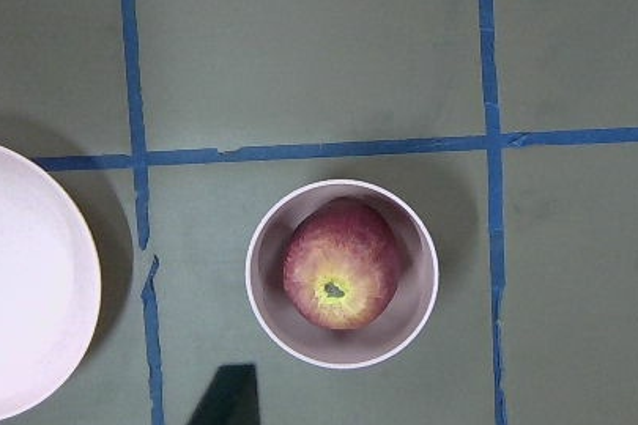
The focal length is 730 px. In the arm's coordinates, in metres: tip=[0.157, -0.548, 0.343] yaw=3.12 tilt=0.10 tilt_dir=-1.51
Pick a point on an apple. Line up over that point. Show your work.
Apple: at (344, 260)
Where the gripper would land: (449, 193)
Offset right in the picture ≈ -0.064 m
Offset up in the picture ≈ -0.030 m
Picture right, in the arm's axes = (cos(yaw), sin(yaw)) = (cos(3.12), sin(3.12)) = (-1.000, 0.022)
Picture up, in the arm's axes = (-sin(yaw), cos(yaw)) = (-0.022, -1.000)
Move = offset right * picture right + offset up * picture up = -0.064 * (-1.000, 0.022) + (-0.030) * (-0.022, -1.000) = (0.065, 0.029) m
Goal = tip + move = (0.157, -0.548) + (0.065, 0.029) = (0.222, -0.519) m
Length of the move = sqrt(0.065^2 + 0.029^2) = 0.071 m
Lined up before moving (within 0.02 m)? 0.071 >= 0.02, so no
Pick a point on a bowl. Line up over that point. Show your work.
Bowl: at (333, 348)
Where the gripper would land: (449, 193)
Offset right in the picture ≈ -0.078 m
Offset up in the picture ≈ -0.094 m
Picture right, in the arm's axes = (cos(yaw), sin(yaw)) = (cos(3.12), sin(3.12)) = (-1.000, 0.022)
Picture up, in the arm's axes = (-sin(yaw), cos(yaw)) = (-0.022, -1.000)
Move = offset right * picture right + offset up * picture up = -0.078 * (-1.000, 0.022) + (-0.094) * (-0.022, -1.000) = (0.080, 0.092) m
Goal = tip + move = (0.157, -0.548) + (0.080, 0.092) = (0.237, -0.456) m
Length of the move = sqrt(0.080^2 + 0.092^2) = 0.122 m
Lined up before moving (within 0.02 m)? 0.122 >= 0.02, so no
